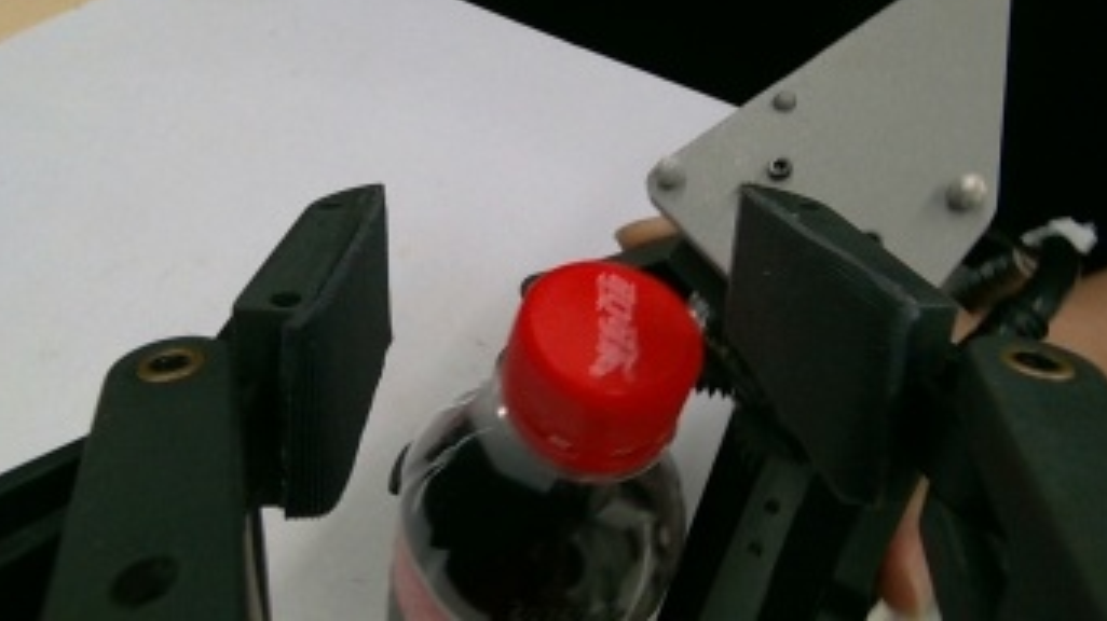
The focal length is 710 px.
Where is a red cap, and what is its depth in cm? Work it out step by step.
Pixel: (603, 354)
Edge pixels: (557, 464), (637, 273)
Apparent size = sqrt((637 - 557)^2 + (464 - 273)^2) = 207 px
True size ≈ 3.5 cm
Depth = focal length * true size / apparent size = 710 * 3.5 / 207 = 12.0 cm
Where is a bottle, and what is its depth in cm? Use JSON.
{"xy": [542, 532], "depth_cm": 12.3}
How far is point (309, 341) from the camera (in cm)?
7.4
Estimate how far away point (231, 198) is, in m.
0.388
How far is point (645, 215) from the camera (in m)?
0.427
